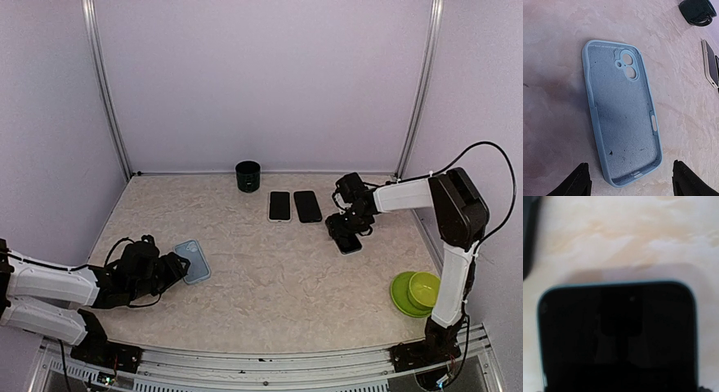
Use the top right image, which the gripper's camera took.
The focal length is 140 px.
> how far left-right is the pale blue phone case @ (621, 118) relative to the hand
Answer in a sentence.
I need to move sideways to line up with the pale blue phone case @ (621, 118), and the move is 1.0 cm to the left.
> How far to go forward till I'm level with the pale blue phone case @ (621, 118)? Answer in a sentence.
The approach-axis offset between the TCP and the pale blue phone case @ (621, 118) is 6.4 cm.
